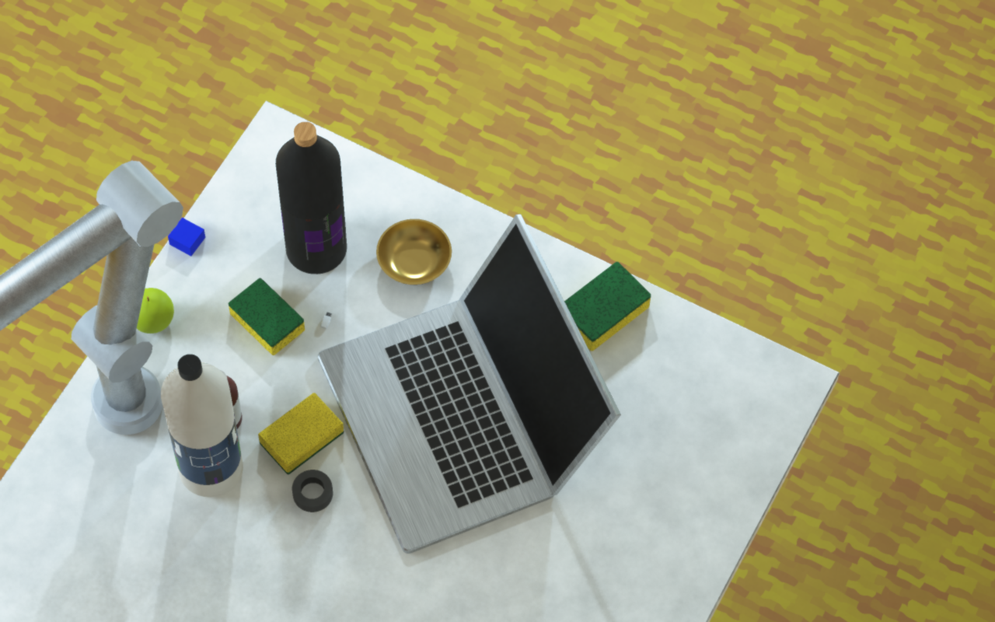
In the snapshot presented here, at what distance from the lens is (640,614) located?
3251mm

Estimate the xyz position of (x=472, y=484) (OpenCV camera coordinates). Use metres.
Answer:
(-0.034, 0.236, 3.322)

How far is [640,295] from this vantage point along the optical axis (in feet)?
11.281

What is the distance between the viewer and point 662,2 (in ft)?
15.161

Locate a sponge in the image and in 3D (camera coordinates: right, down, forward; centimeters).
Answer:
[607, 305], at (15.4, -0.8, 343.0)

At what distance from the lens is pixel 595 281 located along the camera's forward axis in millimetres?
3448

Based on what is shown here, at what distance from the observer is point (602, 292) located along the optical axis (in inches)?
135.40

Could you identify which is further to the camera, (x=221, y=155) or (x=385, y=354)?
(x=221, y=155)

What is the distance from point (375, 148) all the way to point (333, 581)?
1362 mm

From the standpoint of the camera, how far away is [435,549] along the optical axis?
129.55 inches

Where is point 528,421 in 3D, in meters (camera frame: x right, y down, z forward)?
(0.042, 0.151, 3.346)

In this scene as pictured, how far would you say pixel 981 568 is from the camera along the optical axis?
4090 millimetres

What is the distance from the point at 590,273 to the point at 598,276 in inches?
1.76

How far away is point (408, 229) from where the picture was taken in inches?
137.99

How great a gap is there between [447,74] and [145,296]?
1276 millimetres

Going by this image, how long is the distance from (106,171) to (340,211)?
1155mm

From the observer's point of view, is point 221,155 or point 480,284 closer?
point 480,284
